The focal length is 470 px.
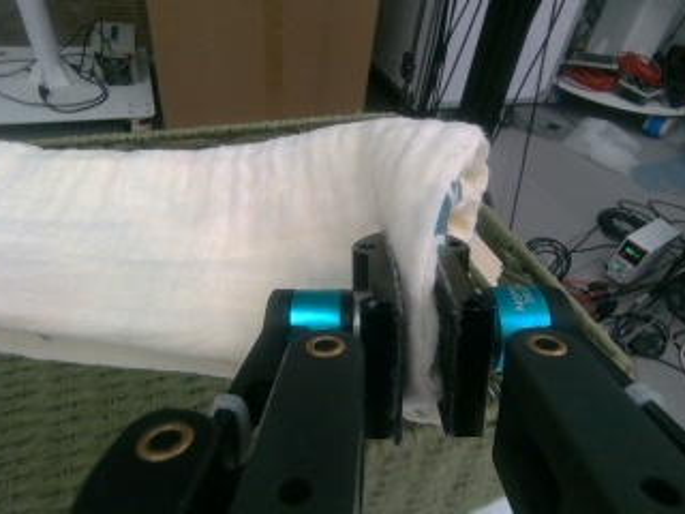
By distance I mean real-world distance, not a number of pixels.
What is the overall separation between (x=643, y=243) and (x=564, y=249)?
22.8 cm

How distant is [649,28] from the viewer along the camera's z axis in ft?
7.827

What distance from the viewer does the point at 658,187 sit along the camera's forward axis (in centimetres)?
191.9

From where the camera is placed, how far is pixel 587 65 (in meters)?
2.312

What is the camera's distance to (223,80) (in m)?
1.622

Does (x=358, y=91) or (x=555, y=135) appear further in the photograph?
(x=555, y=135)

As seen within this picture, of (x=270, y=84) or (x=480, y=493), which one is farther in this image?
(x=270, y=84)

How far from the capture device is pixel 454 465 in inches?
8.17

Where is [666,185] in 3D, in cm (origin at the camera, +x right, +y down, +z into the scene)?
(139.4, -30.8, 193.8)

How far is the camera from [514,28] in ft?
3.401

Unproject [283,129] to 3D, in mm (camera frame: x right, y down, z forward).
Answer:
(-44, -95, 349)

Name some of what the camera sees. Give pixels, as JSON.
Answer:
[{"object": "basket", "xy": [35, 440]}]

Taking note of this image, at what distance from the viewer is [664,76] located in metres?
2.291

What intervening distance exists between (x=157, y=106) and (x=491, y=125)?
1301 mm

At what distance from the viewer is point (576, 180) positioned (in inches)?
74.54

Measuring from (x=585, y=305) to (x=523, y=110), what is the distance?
1.352 m

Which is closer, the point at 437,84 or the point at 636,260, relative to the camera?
the point at 437,84

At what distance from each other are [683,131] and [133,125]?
265.3cm
